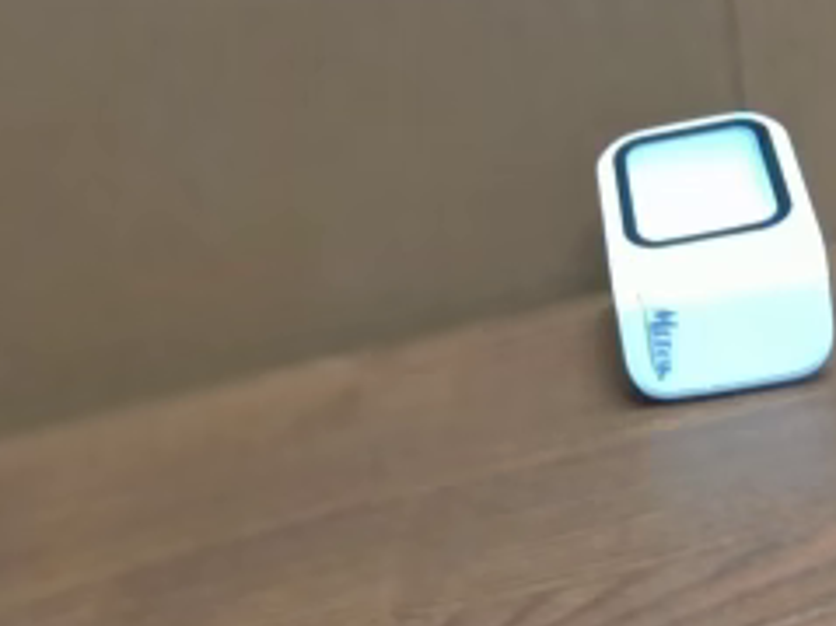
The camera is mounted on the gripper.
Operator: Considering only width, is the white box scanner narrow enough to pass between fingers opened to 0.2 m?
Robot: yes
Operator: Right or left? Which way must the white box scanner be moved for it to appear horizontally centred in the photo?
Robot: left
